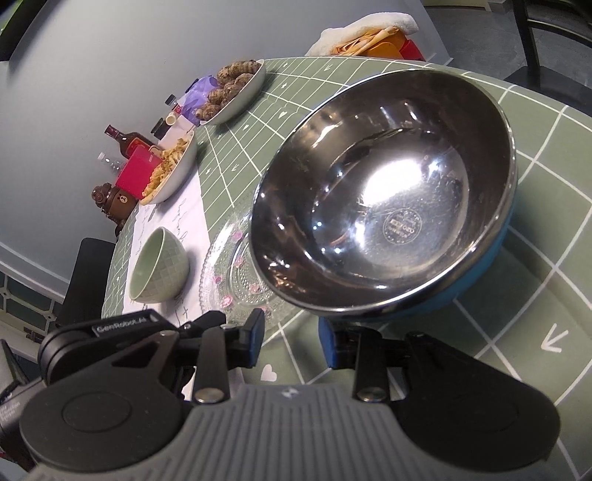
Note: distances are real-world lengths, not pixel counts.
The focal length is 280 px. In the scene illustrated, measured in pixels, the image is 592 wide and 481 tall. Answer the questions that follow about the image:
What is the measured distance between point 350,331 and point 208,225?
0.926 ft

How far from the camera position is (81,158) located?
758mm

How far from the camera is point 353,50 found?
63.1 centimetres

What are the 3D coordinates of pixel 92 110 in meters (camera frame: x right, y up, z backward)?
(-0.698, 0.485, -0.687)

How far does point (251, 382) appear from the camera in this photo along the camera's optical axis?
18.2 centimetres

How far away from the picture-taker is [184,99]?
69.0 cm

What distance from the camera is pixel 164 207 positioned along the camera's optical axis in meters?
0.54

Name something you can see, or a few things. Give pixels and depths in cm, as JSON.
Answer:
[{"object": "red box", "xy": [135, 171], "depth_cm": 68.4}]

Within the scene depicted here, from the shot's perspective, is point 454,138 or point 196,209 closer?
point 454,138

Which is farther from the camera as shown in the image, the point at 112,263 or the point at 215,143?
the point at 112,263

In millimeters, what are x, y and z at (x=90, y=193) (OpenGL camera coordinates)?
(-775, 216, -846)

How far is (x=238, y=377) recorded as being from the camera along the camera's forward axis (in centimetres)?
19.1

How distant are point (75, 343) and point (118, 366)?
62 mm

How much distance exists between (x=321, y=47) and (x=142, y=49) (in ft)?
1.97

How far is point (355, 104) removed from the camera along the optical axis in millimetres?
136

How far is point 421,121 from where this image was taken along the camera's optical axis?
0.391 feet

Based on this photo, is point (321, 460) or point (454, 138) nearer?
point (321, 460)
